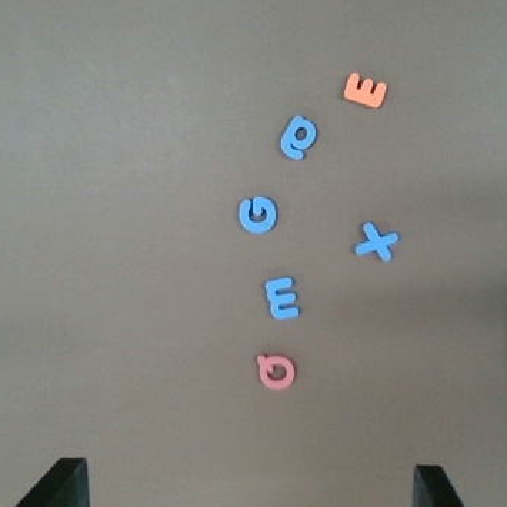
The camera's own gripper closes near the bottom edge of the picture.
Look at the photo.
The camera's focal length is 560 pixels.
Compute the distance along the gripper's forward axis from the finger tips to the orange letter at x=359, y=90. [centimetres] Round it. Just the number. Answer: 31
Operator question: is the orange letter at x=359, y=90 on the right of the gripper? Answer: Yes
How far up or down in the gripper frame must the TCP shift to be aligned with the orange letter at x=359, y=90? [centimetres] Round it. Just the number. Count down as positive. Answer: -19
